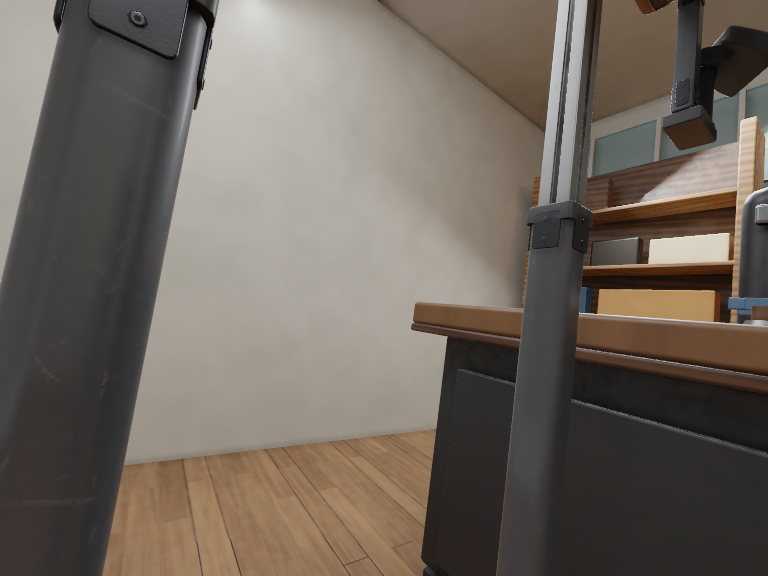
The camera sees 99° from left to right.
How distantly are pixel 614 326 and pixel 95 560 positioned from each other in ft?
2.622

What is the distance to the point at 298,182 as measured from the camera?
1.960 metres

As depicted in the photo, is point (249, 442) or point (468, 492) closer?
point (468, 492)

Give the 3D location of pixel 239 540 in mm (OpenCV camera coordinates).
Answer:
(-499, 871, 1143)

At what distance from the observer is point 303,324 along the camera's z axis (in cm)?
198.8

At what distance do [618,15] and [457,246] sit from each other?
1.786 meters

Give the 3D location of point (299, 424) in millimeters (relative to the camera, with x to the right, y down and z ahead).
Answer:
(-505, 816, 1981)

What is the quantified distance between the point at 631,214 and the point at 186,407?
10.567 feet

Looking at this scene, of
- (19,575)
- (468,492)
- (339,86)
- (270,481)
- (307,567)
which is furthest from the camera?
(339,86)

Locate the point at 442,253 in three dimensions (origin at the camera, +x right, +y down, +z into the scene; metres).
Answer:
(0.467, -0.275, 2.644)

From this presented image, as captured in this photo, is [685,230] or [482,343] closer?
[482,343]

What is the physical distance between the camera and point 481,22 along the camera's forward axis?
2320 mm

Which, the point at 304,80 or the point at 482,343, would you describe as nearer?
the point at 482,343

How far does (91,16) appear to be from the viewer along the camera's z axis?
13.5cm

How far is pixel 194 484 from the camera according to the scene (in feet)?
4.708

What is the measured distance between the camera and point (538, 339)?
0.372 m

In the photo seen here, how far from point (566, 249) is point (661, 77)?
3.350m

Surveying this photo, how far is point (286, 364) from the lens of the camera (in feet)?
6.336

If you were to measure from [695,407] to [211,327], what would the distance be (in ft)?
5.995

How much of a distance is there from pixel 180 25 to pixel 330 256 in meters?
1.948

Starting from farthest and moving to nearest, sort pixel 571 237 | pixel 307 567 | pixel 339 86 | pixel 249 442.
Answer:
pixel 339 86 → pixel 249 442 → pixel 307 567 → pixel 571 237

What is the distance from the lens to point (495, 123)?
9.868 feet

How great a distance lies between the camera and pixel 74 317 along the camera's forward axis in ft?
0.443
